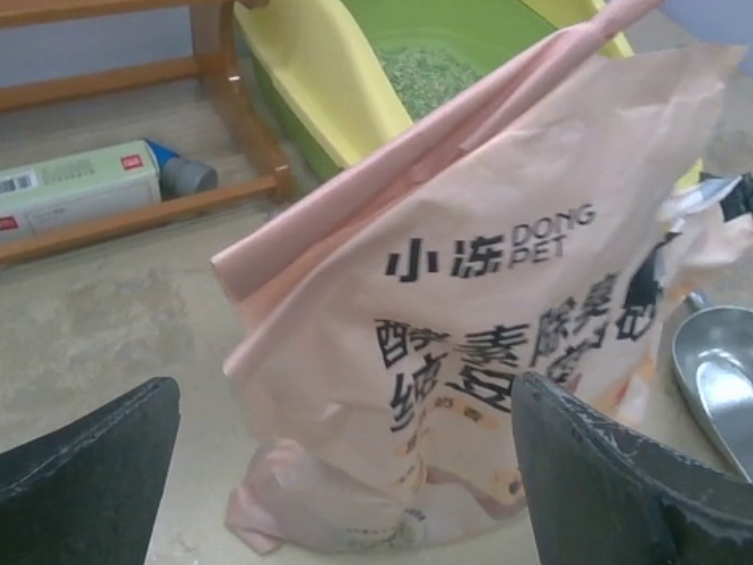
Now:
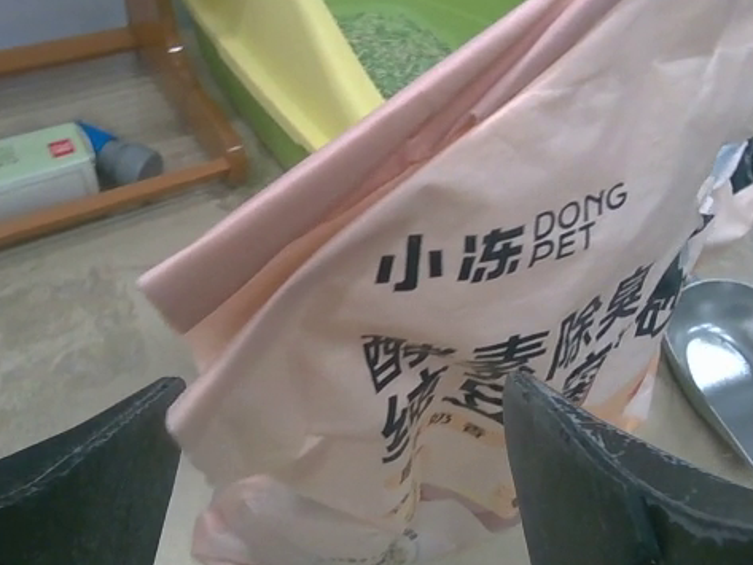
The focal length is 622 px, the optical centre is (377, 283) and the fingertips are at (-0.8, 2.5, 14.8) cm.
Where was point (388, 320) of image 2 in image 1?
[395, 306]
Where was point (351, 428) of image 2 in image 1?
[364, 399]
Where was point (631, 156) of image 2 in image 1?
[597, 183]
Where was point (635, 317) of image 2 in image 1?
[613, 320]
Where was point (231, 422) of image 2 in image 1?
[267, 381]
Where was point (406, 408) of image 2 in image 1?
[411, 385]
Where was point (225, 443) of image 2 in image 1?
[263, 395]
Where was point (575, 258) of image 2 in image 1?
[549, 263]
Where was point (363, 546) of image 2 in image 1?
[376, 518]
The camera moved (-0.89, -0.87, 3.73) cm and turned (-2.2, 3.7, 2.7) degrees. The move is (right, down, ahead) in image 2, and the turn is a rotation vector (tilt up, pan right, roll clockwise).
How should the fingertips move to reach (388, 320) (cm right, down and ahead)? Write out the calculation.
In image 1: (395, 306)
Lens distortion: small
Corrected for the turn = (395, 306) rotated by (2.2, -3.7, -2.7) degrees = (355, 282)
Shift in y = 282 - 320 = -38 px
Pixels from centre = 282 - 283 = -1 px
Depth = (focal length * move down - pixels from centre * move ahead) / shift = (622 * (-0.87) - (-1) * 3.73) / (-38) = (-541.14 - (-3.73)) / (-38) = -537.41 / (-38) = 14.1 cm
Right of the camera = (x - centre x) * depth / focal length = (388 - 377) * 14.1 / 622 = 0.2 cm
Down from the camera = (y - centre y) * depth / focal length = (320 - 283) * 14.1 / 622 = 0.8 cm
From the fingertips = (right, down, depth) - fingertips = (0.2, 0.8, 14.1) - (-0.8, 2.5, 14.8) = (1.0, -1.7, -0.7) cm
Is that point where the fingertips would close? maybe
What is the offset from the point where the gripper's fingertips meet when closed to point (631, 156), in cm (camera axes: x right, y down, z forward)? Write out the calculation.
In image 1: (597, 183)
Lens distortion: small
Corrected for the turn = (597, 183) rotated by (2.2, -3.7, -2.7) degrees = (549, 151)
Shift in x = 549 - 631 = -82 px
Pixels from centre = 549 - 377 = 172 px
Depth = (focal length * move right - pixels from centre * move ahead) / shift = (622 * (-0.89) - 172 * 3.73) / (-82) = (-553.58 - 641.56) / (-82) = -1195.14 / (-82) = 14.6 cm
Right of the camera = (x - centre x) * depth / focal length = (631 - 377) * 14.6 / 622 = 6.0 cm
Down from the camera = (y - centre y) * depth / focal length = (156 - 283) * 14.6 / 622 = -3.0 cm
From the fingertips = (right, down, depth) - fingertips = (6.0, -3.0, 14.6) - (-0.8, 2.5, 14.8) = (6.8, -5.5, -0.2) cm
Is that point where the fingertips would close? no
